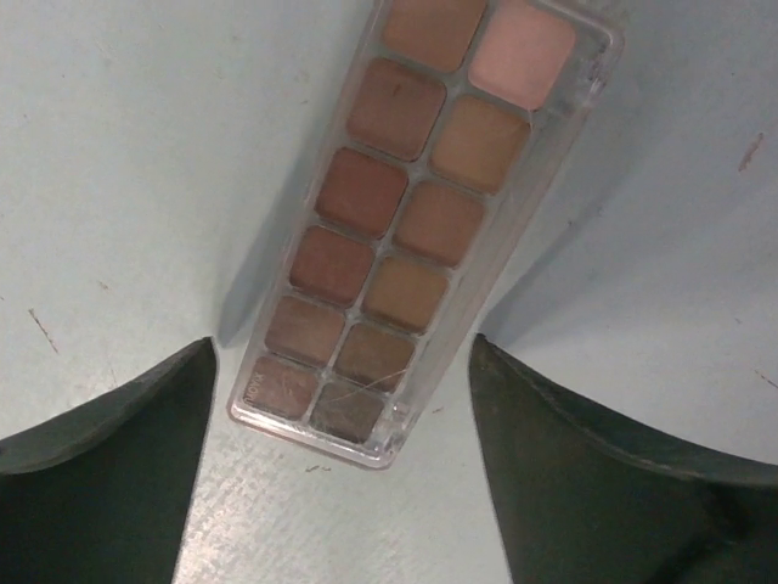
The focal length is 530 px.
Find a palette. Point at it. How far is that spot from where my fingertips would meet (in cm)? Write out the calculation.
Where the fingertips would meet: at (340, 351), depth ≈ 14.9 cm
Palette: at (475, 79), depth ≈ 12.0 cm
Forward = object depth − fingertip depth = 12.0 − 14.9 = -2.9 cm
Right of the fingertips ≈ 3.1 cm
Down from the fingertips ≈ -6.6 cm
Total distance = √(forward² + right² + down²) = √((-2.9)² + 3.1² + (-6.6)²) = 7.8 cm
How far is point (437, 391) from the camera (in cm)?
15.6
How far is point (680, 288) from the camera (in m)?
0.138
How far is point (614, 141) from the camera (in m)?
0.124
